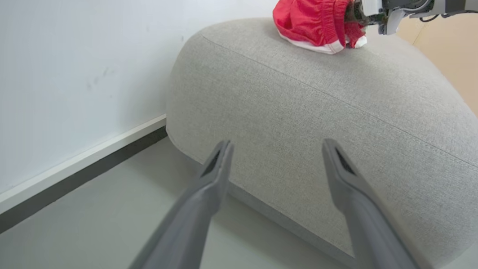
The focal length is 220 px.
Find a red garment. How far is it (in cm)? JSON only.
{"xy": [310, 18], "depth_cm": 33.0}
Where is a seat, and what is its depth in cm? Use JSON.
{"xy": [344, 114], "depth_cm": 29.1}
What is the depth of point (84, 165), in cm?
40.3
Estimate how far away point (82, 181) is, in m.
0.419
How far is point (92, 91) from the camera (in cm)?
36.9
